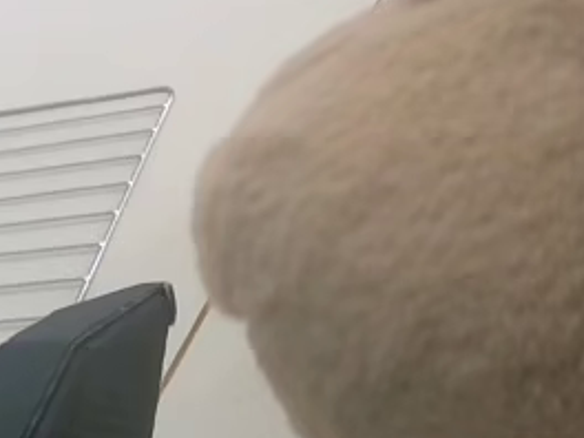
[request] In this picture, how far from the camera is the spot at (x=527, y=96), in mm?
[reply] Depth: 88 mm.
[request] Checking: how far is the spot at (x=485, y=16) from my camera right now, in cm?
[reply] About 9.3 cm.
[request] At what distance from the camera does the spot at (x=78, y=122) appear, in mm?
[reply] 626 mm or so.
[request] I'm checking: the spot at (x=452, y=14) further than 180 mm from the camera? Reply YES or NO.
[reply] NO
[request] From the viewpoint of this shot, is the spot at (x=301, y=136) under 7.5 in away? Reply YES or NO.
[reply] YES
